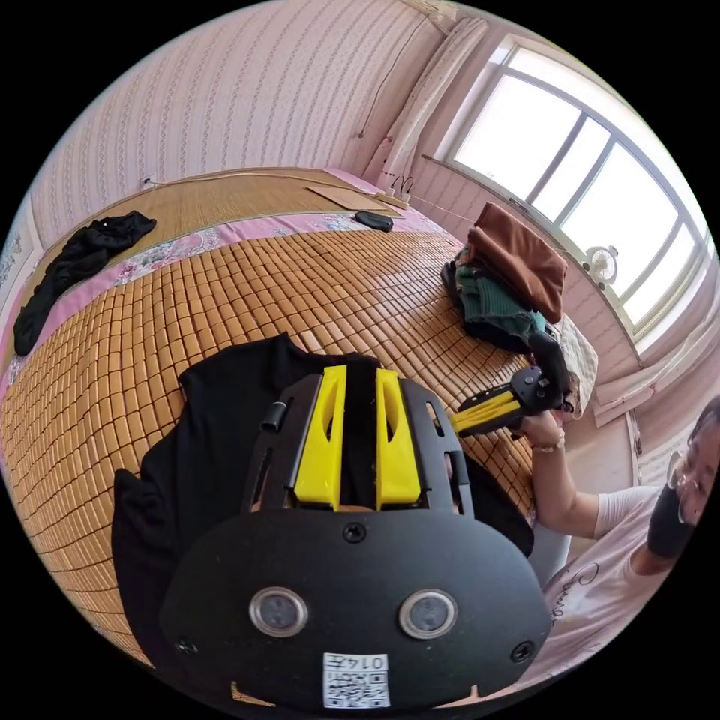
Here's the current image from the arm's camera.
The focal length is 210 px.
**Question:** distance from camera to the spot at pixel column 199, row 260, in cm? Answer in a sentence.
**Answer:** The spot at pixel column 199, row 260 sits 37.1 cm from the camera.

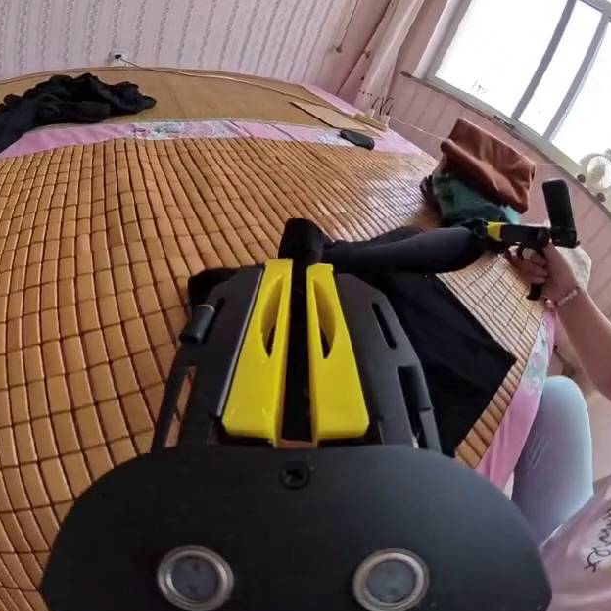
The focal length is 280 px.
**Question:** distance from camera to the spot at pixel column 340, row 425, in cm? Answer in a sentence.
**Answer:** The spot at pixel column 340, row 425 sits 6.7 cm from the camera.

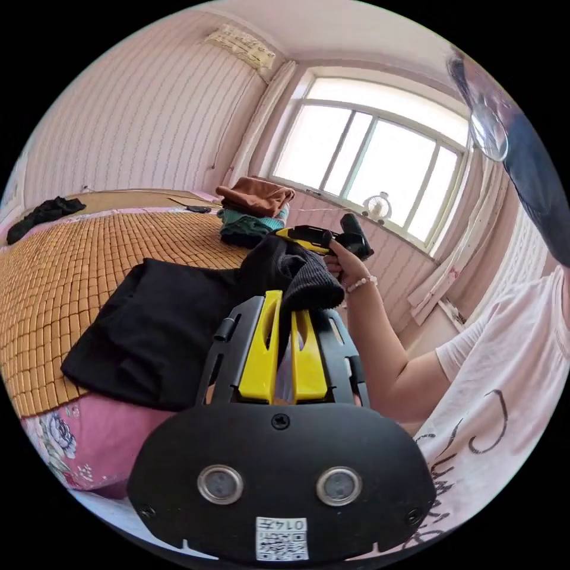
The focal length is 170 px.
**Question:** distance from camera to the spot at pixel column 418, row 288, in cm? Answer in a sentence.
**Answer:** The spot at pixel column 418, row 288 sits 134.4 cm from the camera.

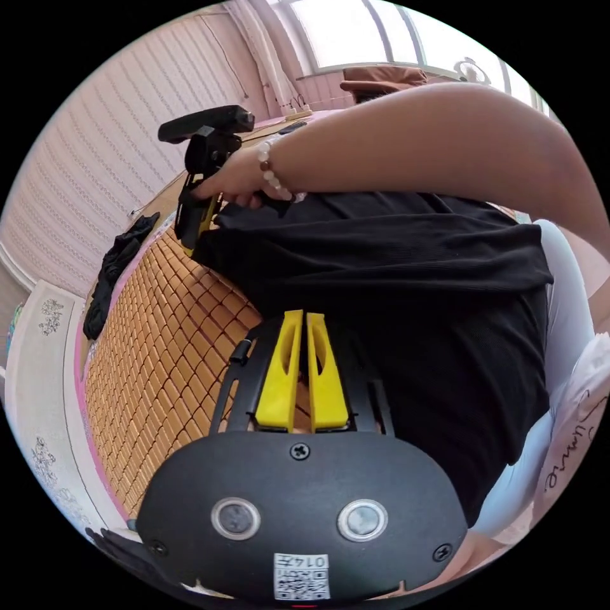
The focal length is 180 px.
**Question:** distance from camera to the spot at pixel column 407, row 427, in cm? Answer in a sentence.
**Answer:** The spot at pixel column 407, row 427 sits 14.1 cm from the camera.

